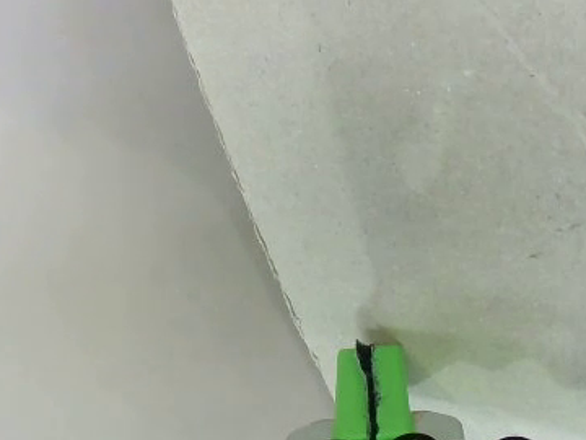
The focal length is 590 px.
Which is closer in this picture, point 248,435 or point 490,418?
point 490,418

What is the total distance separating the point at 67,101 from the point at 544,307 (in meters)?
0.164

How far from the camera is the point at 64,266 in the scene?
228 mm

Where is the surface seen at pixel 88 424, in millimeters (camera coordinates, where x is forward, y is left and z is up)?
(275, 105, -102)

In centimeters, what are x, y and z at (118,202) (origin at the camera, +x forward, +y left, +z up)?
(21.0, 6.4, 0.6)

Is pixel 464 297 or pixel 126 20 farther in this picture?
pixel 126 20

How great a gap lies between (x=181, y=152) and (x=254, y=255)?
0.150 feet

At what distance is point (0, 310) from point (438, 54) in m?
0.225

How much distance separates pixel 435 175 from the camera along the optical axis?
119 millimetres

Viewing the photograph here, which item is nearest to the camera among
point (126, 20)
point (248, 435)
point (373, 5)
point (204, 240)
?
point (373, 5)

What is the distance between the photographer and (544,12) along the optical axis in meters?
0.092

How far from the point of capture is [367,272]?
14.2 cm

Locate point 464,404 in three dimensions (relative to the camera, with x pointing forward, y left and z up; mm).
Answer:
(148, -46, -50)

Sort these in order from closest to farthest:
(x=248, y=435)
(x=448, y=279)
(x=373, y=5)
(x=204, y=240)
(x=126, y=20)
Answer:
(x=373, y=5) → (x=448, y=279) → (x=126, y=20) → (x=204, y=240) → (x=248, y=435)

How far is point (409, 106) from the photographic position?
4.50 inches

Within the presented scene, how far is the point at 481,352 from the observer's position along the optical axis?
0.448ft

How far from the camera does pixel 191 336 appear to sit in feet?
0.774

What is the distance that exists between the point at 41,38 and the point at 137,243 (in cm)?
8.3

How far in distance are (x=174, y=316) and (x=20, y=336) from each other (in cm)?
8.4

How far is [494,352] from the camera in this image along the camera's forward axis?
135 mm

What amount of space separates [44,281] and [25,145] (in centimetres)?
6.0

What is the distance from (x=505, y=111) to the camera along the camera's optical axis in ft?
0.345

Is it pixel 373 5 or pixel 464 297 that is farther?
pixel 464 297
